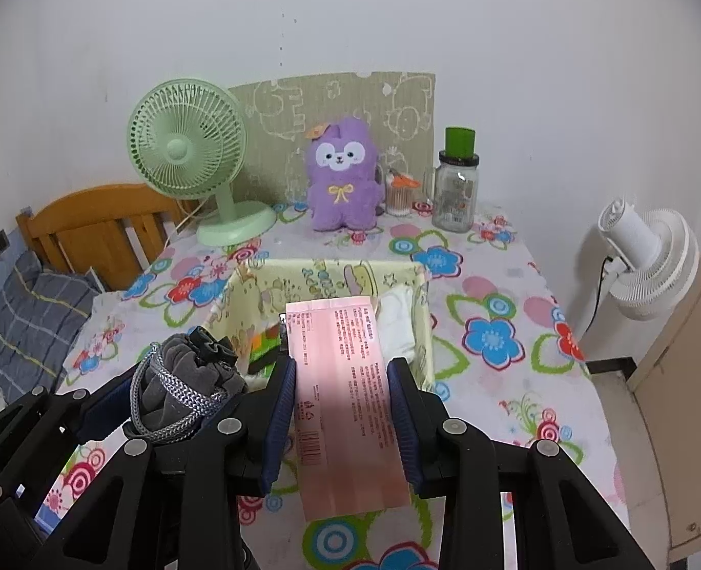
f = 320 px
Q: Give the depth of the yellow fabric basket at x=421, y=316 relative to the camera. (in inches) No need to be exact.
A: 10 in.
Q: What distance separates the pink packet at x=344, y=387 from the camera (inches)? No need to be exact.
A: 5 in.
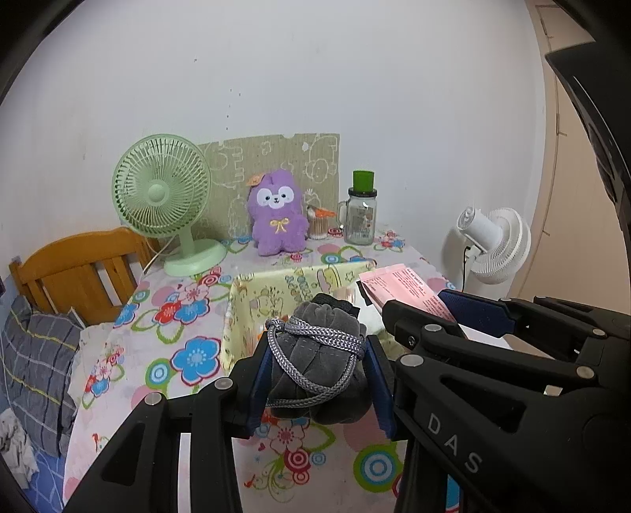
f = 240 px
Q: Give the depth of the grey drawstring pouch at x=318, y=355 relative to the camera. (in inches) No need to be exact.
A: 4 in.
Q: What distance separates pixel x=412, y=229 from the camera (inches)? No need to be exact.
A: 31 in.
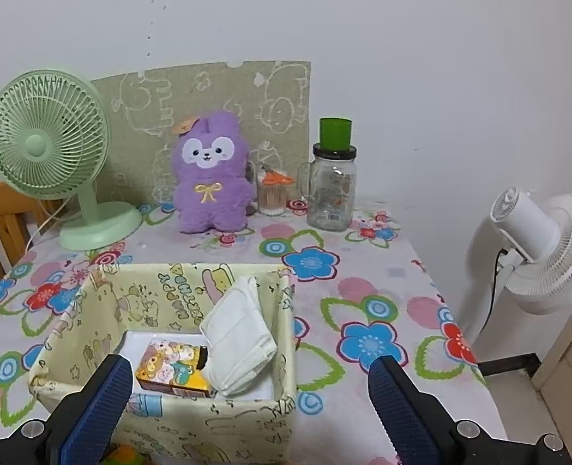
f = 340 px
Q: Give the depth of pixel x=156, y=79 relative to the camera. (in inches) No need to be exact.
A: 22 in.
Q: What distance separates pixel x=270, y=110 from the camera (inches)? No need to be exact.
A: 24 in.
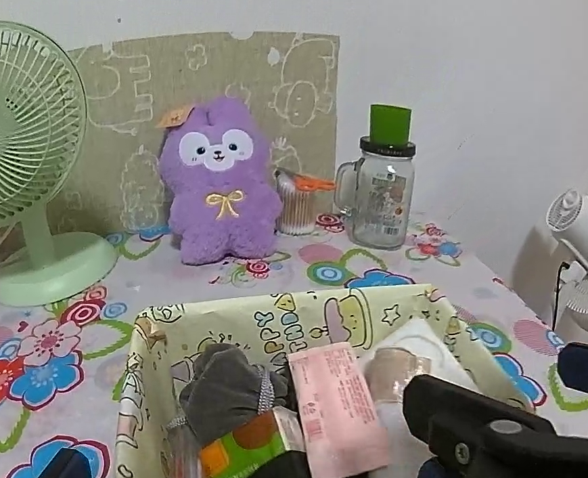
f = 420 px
Q: Give the depth of pixel x=74, y=110 relative to the camera. (in inches) No need to be exact.
A: 13 in.
Q: What distance separates pixel x=155, y=11 from the camera (inches)? No need to be exact.
A: 19 in.
